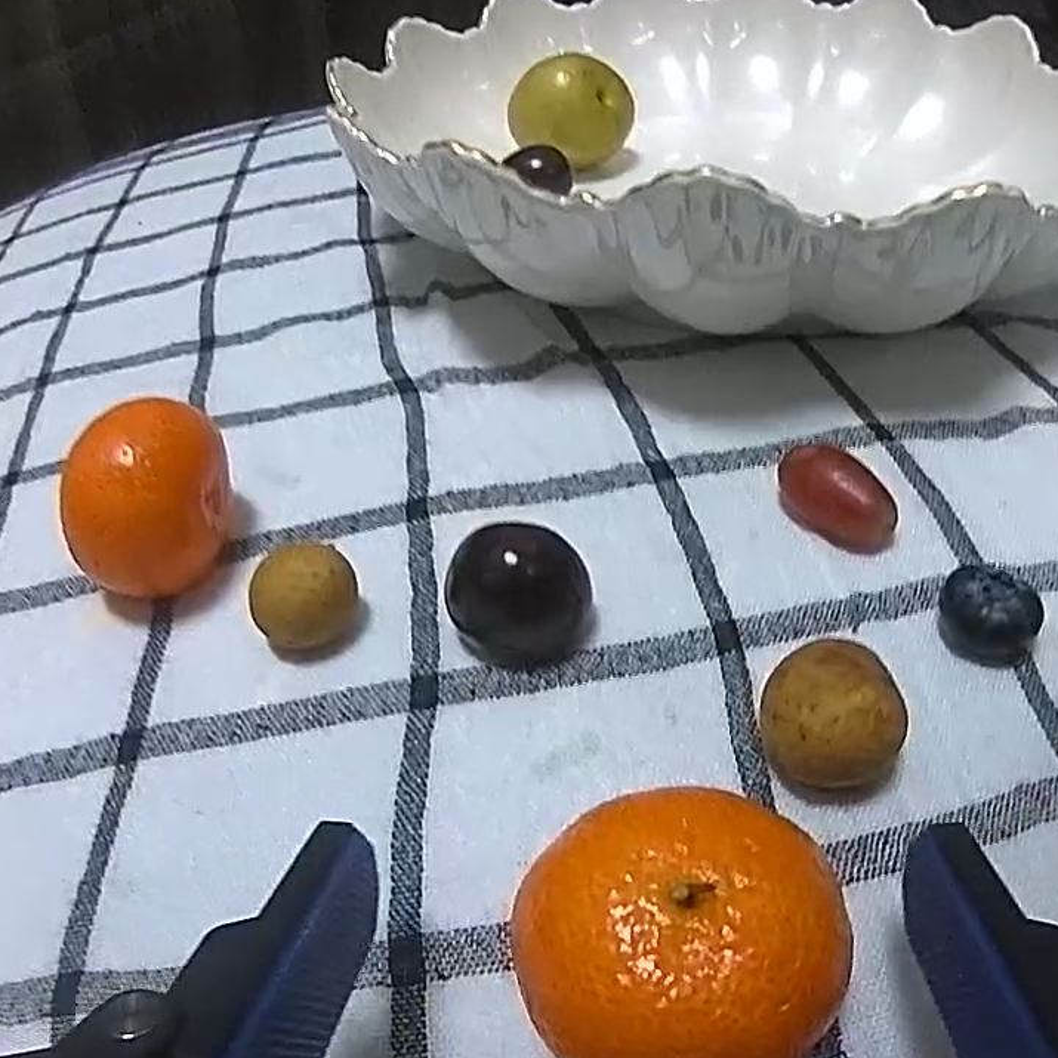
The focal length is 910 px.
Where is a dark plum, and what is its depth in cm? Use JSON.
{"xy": [518, 594], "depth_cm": 16.8}
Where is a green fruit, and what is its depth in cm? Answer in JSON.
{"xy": [570, 108], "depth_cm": 30.2}
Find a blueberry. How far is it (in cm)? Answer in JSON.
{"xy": [992, 611], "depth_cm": 17.0}
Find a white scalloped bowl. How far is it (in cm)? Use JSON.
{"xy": [799, 246], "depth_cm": 19.3}
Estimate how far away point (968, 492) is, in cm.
21.1
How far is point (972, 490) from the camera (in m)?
0.21
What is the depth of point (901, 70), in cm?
34.5
